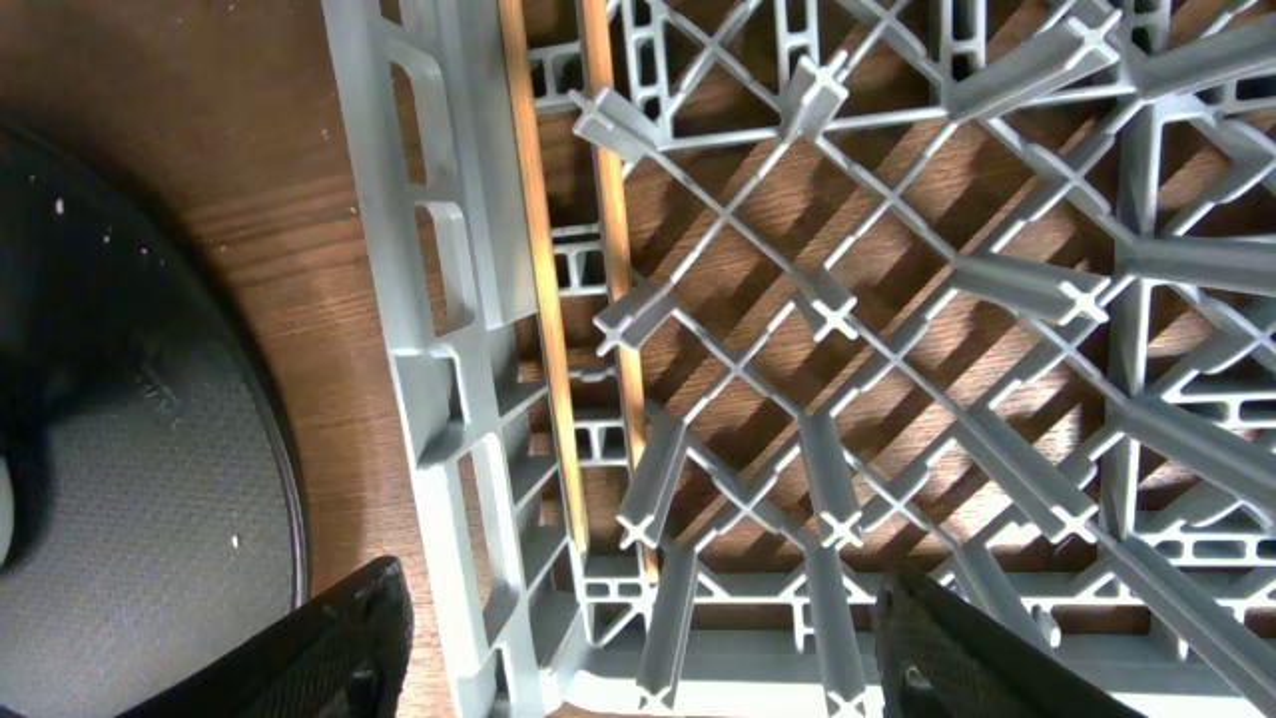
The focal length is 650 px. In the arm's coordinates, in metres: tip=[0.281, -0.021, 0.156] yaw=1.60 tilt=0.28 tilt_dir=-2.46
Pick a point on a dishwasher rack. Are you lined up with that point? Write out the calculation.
Dishwasher rack: pixel (838, 318)
Going straight down, the gripper lands at: (707, 362)
Offset right in the image ≈ 0.036 m
Offset up in the image ≈ 0.032 m
Image right, in the arm's axes = (cos(yaw), sin(yaw)) = (cos(1.60), sin(1.60)) = (-0.029, 1.000)
Image up, in the arm's axes = (-sin(yaw), cos(yaw)) = (-1.000, -0.029)
Move = offset right × image right + offset up × image up = 0.036 × (-0.029, 1.000) + 0.032 × (-1.000, -0.029) = (-0.033, 0.035) m
Target = tip + move = (0.281, -0.021) + (-0.033, 0.035) = (0.248, 0.014) m
Distance to move = √((-0.033)² + 0.035²) = 0.048 m
Lined up (within 0.02 m)? 0.048 ≥ 0.02, so no
